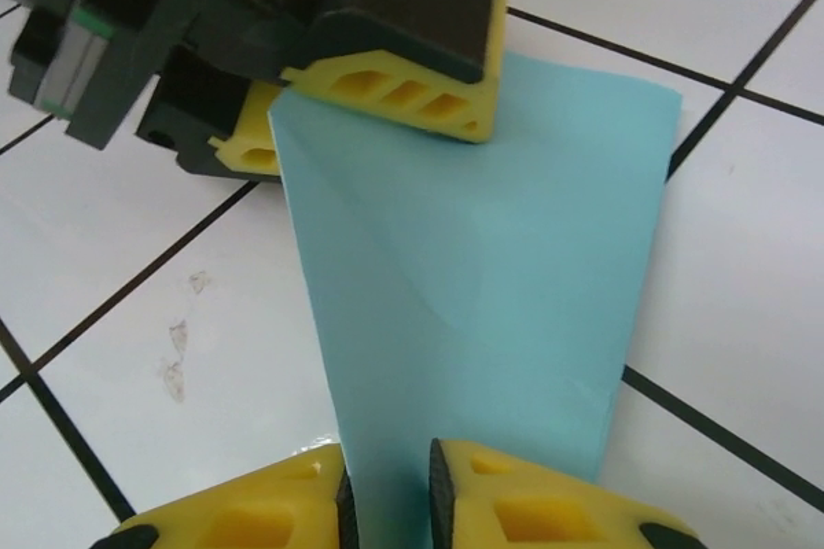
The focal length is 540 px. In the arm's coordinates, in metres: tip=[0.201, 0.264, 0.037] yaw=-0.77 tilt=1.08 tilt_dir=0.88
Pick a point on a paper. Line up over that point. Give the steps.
Paper: at (495, 251)
Where the gripper would land: (402, 481)
Gap right in the image ≈ 0.023 m
Gap up in the image ≈ 0.056 m
Image right, in the arm's axes = (cos(yaw), sin(yaw)) = (cos(-0.77), sin(-0.77)) = (0.718, -0.696)
Image up, in the arm's axes = (-sin(yaw), cos(yaw)) = (0.696, 0.718)
Move = gap right × image right + gap up × image up = 0.023 × (0.718, -0.696) + 0.056 × (0.696, 0.718) = (0.055, 0.024) m
New position = tip + move = (0.201, 0.264) + (0.055, 0.024) = (0.256, 0.288) m
Distance to move = √(0.055² + 0.024²) = 0.060 m
Lined up to begin with (within 0.02 m)? 0.060 ≥ 0.02, so no
